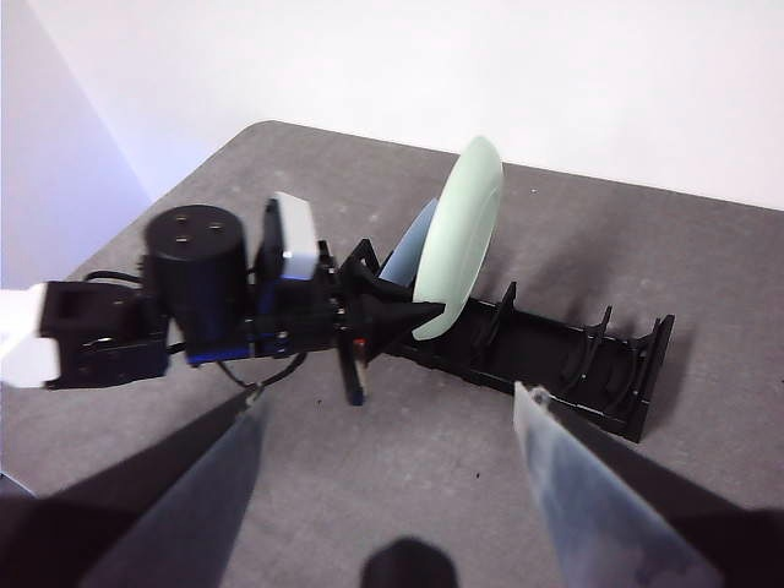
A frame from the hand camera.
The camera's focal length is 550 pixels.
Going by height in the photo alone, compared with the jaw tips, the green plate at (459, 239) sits higher.
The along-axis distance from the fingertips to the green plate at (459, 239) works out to 34 cm.
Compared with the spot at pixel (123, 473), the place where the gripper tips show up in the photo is higher.
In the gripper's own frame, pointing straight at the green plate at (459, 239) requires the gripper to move down.
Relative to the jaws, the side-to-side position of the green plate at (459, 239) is 5 cm right.
